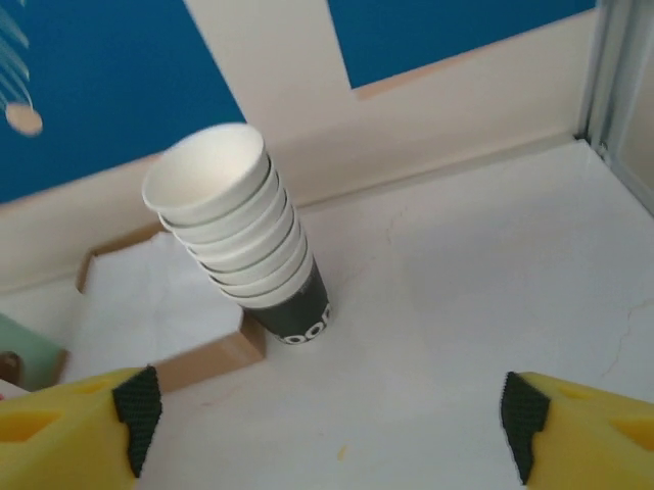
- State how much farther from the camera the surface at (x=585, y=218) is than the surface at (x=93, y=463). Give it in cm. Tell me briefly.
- Roughly 31.9 cm.
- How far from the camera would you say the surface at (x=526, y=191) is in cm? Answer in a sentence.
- I'd say 43.6 cm.
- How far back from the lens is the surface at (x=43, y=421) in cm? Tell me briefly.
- 7.1 cm, roughly.
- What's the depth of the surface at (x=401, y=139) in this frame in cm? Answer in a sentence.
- The depth is 49.0 cm.
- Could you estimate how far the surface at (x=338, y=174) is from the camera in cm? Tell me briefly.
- Approximately 52.3 cm.
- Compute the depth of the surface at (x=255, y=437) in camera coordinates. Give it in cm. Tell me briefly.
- 35.1 cm from the camera.
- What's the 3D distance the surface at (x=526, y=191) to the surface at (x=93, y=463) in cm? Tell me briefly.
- About 45.9 cm apart.
